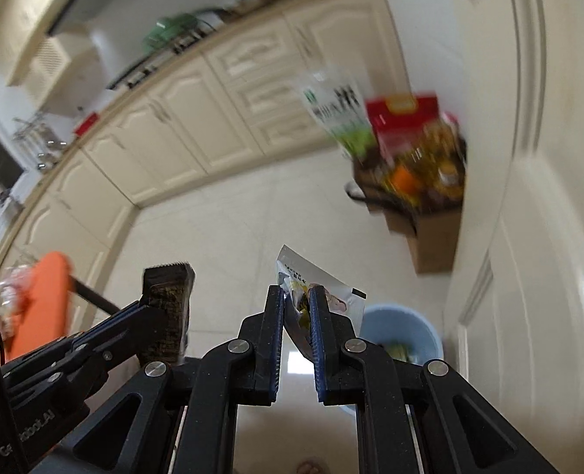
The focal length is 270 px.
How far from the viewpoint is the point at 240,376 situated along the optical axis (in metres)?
0.072

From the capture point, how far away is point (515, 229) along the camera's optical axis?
7.10 inches

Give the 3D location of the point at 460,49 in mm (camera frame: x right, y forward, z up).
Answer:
(347, 367, 383)

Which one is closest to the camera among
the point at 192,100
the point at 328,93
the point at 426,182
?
the point at 426,182

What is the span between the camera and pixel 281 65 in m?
1.010

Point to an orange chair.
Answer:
(42, 299)

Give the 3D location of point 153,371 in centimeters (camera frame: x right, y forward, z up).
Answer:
(-4.1, 6.5, -4.1)

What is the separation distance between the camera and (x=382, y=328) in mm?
623

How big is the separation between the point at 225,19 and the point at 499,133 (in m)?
1.358

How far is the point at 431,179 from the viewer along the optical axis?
0.625 metres

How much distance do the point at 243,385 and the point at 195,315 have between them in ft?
3.739

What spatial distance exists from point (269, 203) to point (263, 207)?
3.6cm

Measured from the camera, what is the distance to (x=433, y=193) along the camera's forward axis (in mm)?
619

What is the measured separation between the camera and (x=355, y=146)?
3.798ft

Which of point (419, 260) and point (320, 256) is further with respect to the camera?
point (320, 256)

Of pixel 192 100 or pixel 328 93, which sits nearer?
pixel 328 93

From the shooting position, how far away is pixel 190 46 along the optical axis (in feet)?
3.360

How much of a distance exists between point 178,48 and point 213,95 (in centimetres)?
36.0
